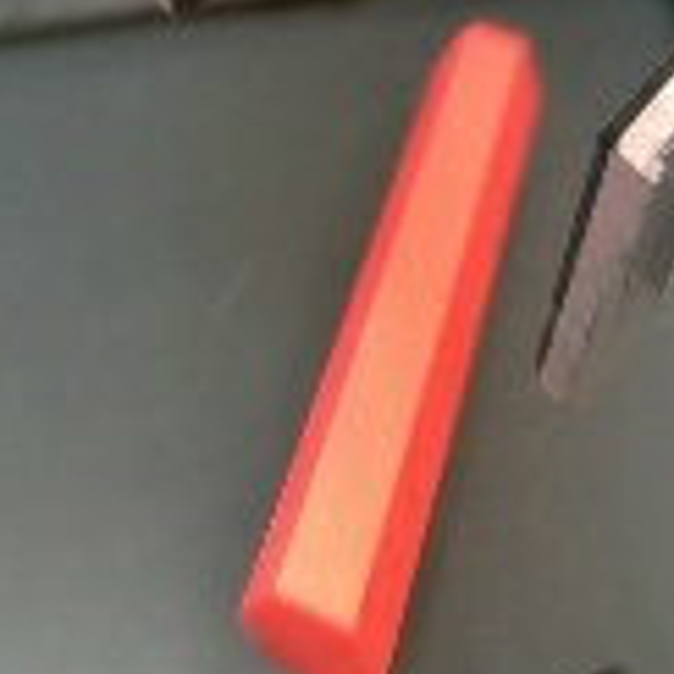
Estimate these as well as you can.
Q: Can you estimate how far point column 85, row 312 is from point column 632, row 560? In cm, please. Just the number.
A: 15.3
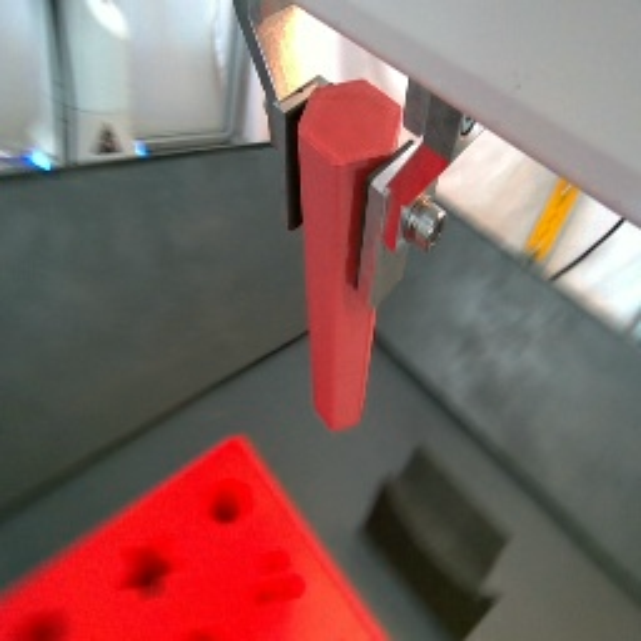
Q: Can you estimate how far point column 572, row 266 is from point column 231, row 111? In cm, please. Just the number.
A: 83.7
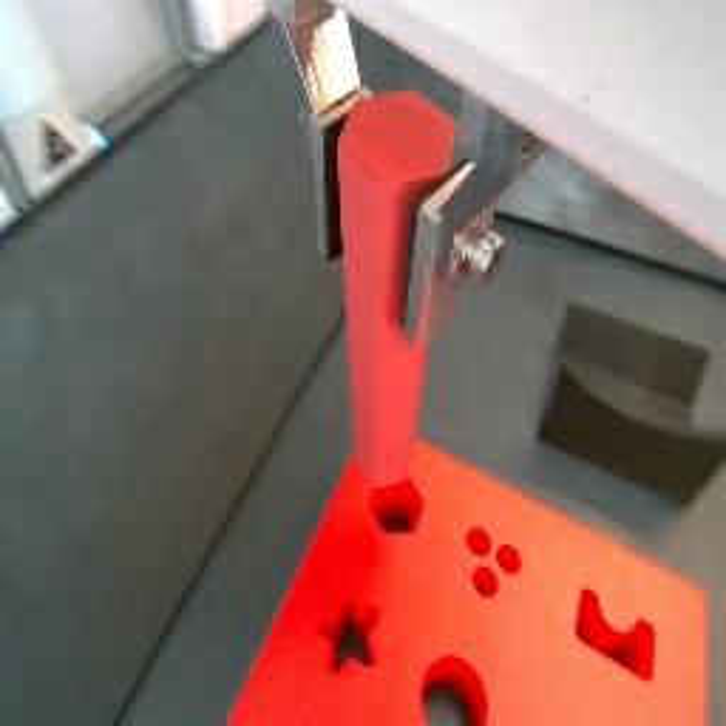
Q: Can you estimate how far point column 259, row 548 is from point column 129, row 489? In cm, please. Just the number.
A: 10.1
